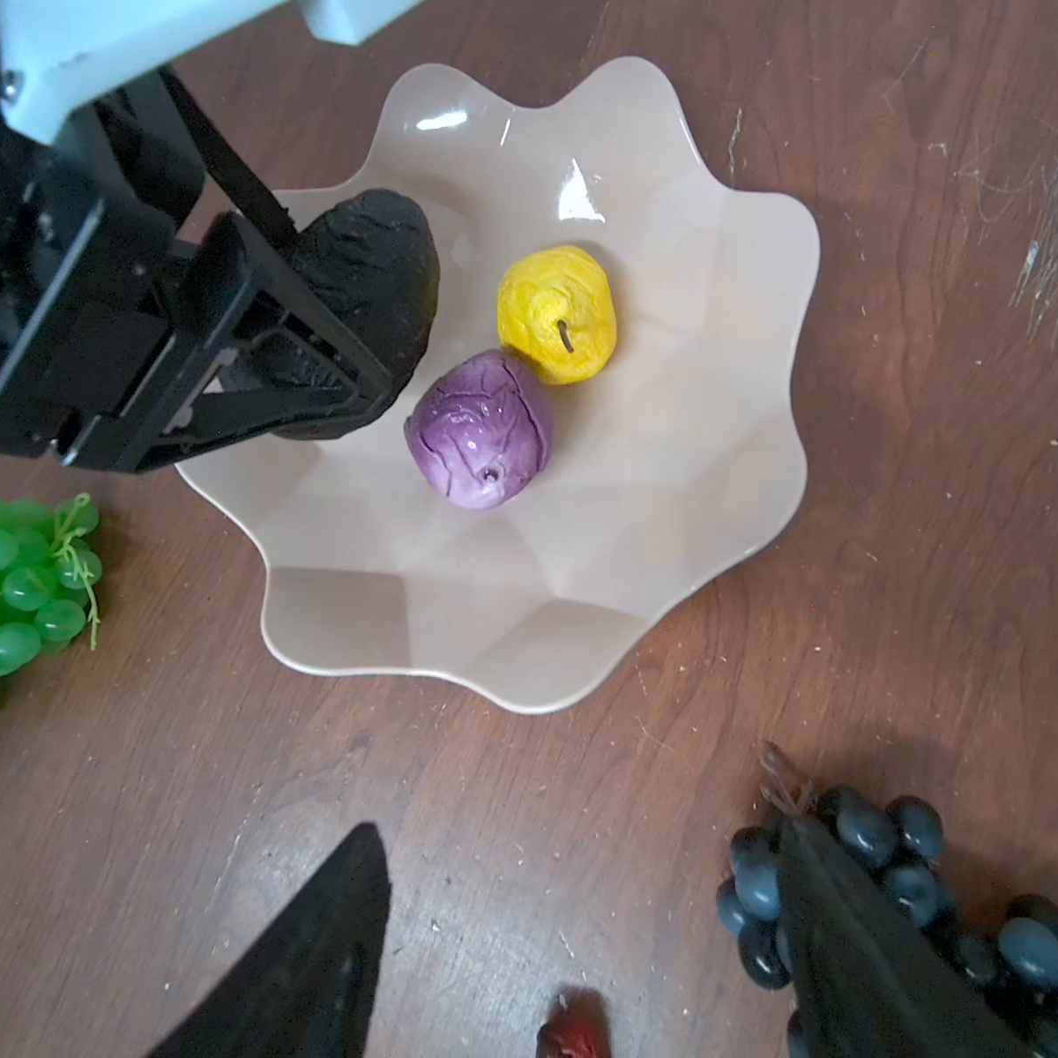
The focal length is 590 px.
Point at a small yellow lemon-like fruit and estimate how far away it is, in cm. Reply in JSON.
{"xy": [555, 292], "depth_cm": 23.6}
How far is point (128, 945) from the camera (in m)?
0.264
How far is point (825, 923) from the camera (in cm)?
7.8
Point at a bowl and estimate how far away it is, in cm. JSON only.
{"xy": [508, 600], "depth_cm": 23.8}
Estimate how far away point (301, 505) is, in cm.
25.3
